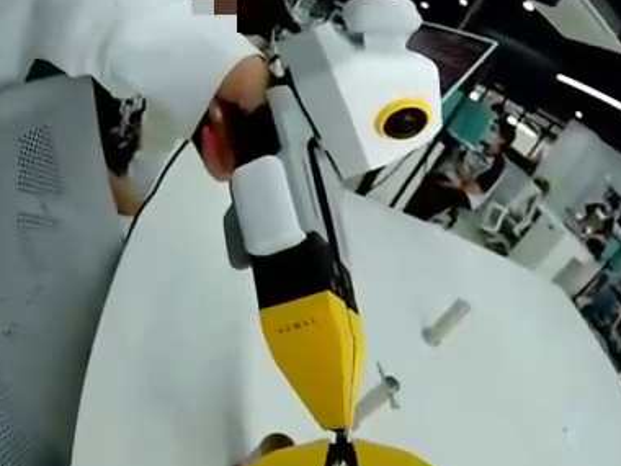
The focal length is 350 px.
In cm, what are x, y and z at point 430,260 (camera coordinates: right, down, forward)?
(20.4, 4.4, 56.5)

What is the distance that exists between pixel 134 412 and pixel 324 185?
0.184 metres

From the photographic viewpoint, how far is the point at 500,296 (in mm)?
594

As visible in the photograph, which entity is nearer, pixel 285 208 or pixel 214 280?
pixel 285 208

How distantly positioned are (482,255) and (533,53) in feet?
5.182

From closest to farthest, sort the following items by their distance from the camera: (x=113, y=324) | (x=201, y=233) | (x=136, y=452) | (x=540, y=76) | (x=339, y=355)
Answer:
(x=339, y=355) → (x=136, y=452) → (x=113, y=324) → (x=201, y=233) → (x=540, y=76)

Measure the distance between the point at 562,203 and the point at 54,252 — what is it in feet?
19.610

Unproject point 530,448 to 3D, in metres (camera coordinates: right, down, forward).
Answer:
(0.266, 0.247, 0.293)

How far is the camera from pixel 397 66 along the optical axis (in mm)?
136

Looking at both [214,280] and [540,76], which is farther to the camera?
[540,76]

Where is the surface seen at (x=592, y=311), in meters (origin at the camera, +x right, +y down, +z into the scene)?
(3.291, 0.764, 2.993)

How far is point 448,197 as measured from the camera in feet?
7.637

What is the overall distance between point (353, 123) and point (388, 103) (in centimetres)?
1.8

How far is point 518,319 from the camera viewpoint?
0.557 m

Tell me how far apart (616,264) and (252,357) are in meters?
4.170

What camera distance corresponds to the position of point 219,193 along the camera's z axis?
443 millimetres

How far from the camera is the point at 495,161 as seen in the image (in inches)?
83.87

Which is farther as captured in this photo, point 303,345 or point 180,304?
point 180,304

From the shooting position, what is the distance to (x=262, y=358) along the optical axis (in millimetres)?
266

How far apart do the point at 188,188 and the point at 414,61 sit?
1.145 feet

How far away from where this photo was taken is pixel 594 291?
305.4 cm

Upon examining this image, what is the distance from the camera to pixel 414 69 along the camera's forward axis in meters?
0.138

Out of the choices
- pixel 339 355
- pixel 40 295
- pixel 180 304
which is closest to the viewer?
pixel 339 355
